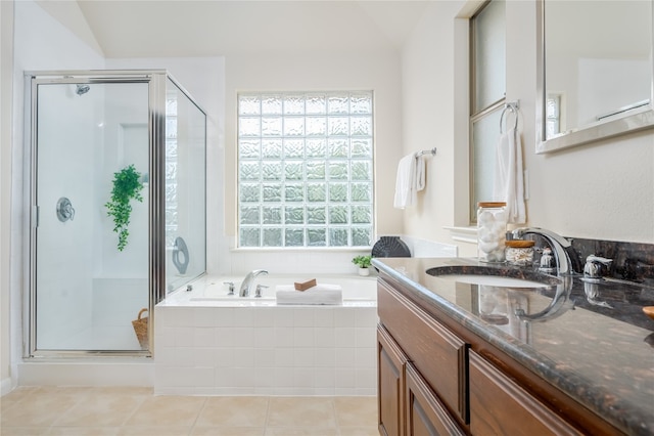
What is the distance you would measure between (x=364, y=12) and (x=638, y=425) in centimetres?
327

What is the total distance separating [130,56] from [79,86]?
3.04ft

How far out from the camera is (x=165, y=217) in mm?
2287

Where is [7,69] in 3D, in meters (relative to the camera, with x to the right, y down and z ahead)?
(-1.95, -0.91, 2.11)

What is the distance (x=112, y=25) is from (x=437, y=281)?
349 cm

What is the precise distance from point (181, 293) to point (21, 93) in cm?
162

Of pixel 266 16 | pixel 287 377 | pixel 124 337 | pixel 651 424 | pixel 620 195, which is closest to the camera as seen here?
pixel 651 424

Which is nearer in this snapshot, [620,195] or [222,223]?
[620,195]

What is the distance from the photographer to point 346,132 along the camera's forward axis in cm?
329

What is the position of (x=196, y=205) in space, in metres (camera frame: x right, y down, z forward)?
(-1.11, -0.11, 2.94)

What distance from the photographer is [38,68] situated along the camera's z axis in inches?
90.8

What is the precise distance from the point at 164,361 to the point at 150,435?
1.44 feet

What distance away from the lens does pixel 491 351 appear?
1.88ft

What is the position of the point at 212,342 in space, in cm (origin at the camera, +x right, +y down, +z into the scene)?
(-68, 73, 203)

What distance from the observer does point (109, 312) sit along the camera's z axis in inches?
102

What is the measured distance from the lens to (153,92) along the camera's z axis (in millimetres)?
2279

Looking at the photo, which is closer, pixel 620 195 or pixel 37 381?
pixel 620 195

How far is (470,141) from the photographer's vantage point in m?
2.10

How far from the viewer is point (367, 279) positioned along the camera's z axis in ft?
9.59

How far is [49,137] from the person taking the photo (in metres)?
2.35

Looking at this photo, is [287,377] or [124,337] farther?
[124,337]

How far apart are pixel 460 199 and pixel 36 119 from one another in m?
2.76

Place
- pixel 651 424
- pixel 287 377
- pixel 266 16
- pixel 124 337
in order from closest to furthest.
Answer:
pixel 651 424, pixel 287 377, pixel 124 337, pixel 266 16
